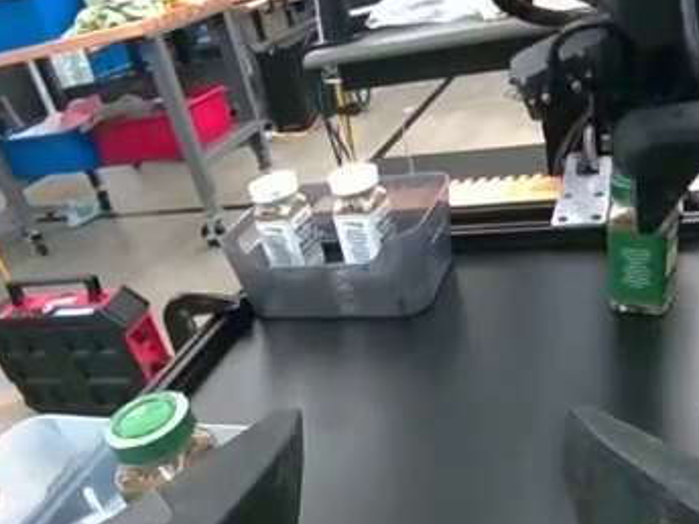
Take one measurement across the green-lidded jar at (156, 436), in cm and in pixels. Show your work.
Real size ≈ 4.2 cm
Edges: (118, 462), (192, 413)
Apparent size = √((192 - 118)² + (462 - 413)²) = 89 px
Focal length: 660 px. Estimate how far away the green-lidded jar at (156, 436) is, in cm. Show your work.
Depth = focal length · real size / apparent size = 660 · 4.2 / 89 = 31.1 cm
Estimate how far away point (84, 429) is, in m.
0.40
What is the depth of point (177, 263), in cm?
308.7
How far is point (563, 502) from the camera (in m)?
0.37
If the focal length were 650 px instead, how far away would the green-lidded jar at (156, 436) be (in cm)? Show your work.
Depth = focal length · real size / apparent size = 650 · 4.2 / 89 = 30.7 cm
